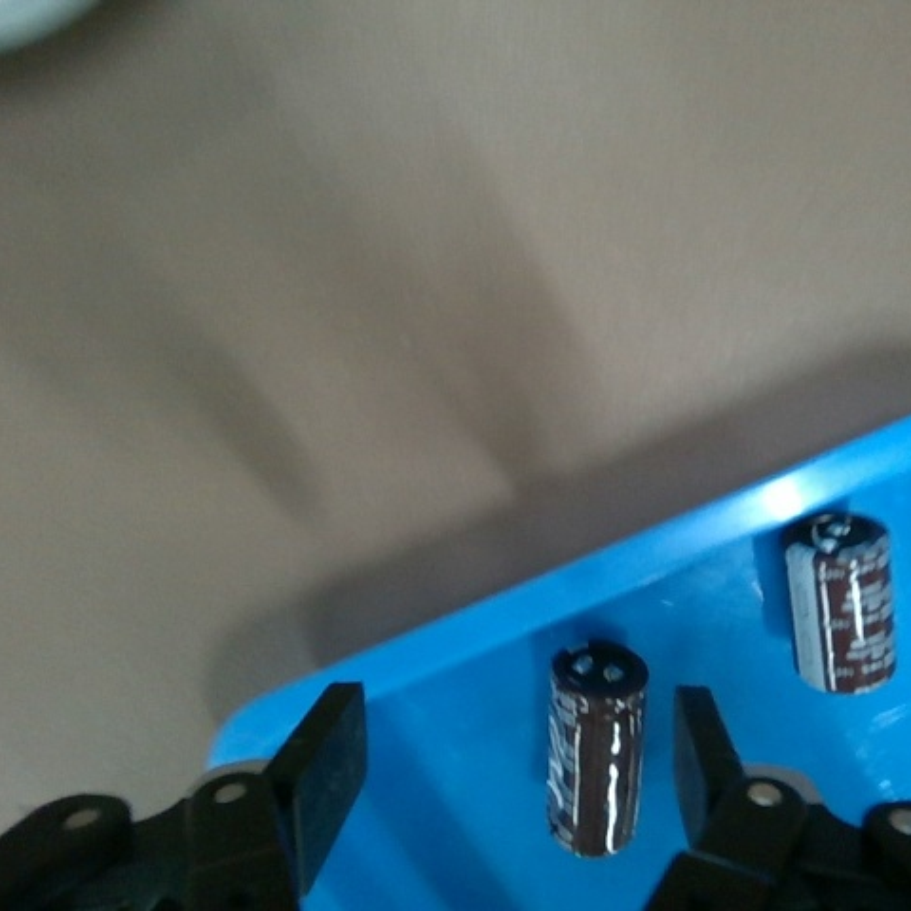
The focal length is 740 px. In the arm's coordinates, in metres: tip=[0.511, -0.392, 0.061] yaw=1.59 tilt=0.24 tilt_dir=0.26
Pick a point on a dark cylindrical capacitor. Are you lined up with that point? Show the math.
Dark cylindrical capacitor: pixel (598, 678)
Going straight down, the gripper lands at: (517, 642)
Error right in the picture ≈ 0.023 m
Error up in the picture ≈ -0.018 m
Picture right, in the arm's axes = (cos(yaw), sin(yaw)) = (cos(1.59), sin(1.59)) = (-0.019, 1.000)
Picture up, in the arm's axes = (-sin(yaw), cos(yaw)) = (-1.000, -0.019)
Move = error right · picture right + error up · picture up = 0.023 · (-0.019, 1.000) + (-0.018) · (-1.000, -0.019) = (0.018, 0.023) m
Target = tip + move = (0.511, -0.392) + (0.018, 0.023) = (0.529, -0.369) m
Length of the move = √(0.018² + 0.023²) = 0.029 m
Lined up (within 0.02 m)? 0.029 ≥ 0.02, so no
